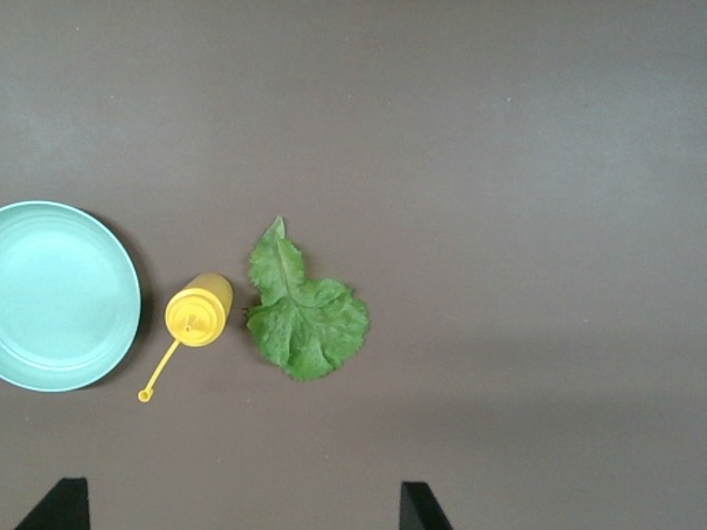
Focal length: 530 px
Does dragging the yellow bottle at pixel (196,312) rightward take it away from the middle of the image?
no
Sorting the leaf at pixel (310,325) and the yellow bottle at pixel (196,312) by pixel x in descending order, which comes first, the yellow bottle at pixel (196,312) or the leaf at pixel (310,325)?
the leaf
